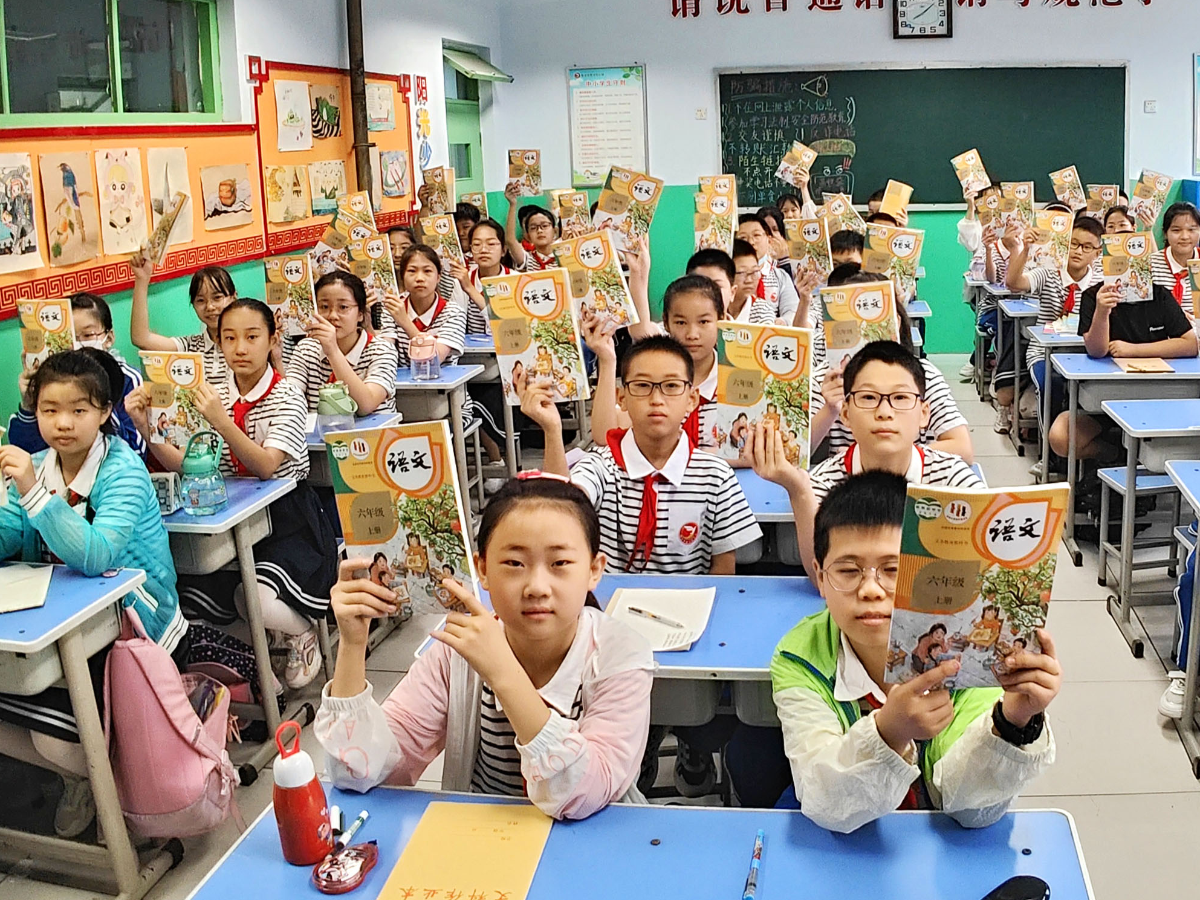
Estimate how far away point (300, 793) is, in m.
1.708
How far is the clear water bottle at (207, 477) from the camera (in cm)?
339.8
